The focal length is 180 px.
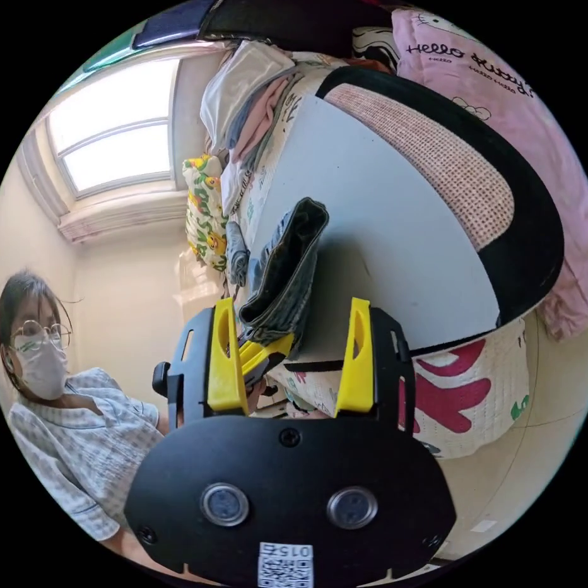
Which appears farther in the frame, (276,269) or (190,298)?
(190,298)

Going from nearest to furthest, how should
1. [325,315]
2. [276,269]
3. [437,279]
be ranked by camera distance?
[437,279] < [276,269] < [325,315]

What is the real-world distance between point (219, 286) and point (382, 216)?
2.07 m

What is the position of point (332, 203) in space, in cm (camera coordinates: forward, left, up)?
(20.1, -4.8, 11.2)

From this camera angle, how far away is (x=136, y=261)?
175.7 cm

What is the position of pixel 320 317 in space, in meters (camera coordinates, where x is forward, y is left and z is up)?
(0.261, -0.039, -0.034)

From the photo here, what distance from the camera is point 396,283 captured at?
139 mm

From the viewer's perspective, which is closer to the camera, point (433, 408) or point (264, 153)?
point (433, 408)

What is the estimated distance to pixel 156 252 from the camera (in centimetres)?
190.8

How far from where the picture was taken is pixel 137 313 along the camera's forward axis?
5.528ft

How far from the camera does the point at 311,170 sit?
9.02 inches

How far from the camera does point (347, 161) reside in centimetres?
16.4

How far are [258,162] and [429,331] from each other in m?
0.59

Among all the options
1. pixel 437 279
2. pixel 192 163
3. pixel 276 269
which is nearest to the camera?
pixel 437 279

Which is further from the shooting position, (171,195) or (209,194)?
(171,195)

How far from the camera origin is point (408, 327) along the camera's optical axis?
0.432 feet

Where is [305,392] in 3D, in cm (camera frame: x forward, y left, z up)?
(38.9, -2.9, -23.7)

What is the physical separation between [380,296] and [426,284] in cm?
5.0

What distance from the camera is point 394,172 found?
118 mm

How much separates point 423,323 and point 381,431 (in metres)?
0.11

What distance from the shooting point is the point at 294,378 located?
432mm

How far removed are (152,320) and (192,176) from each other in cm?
172.4

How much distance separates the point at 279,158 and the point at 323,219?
30.1 cm
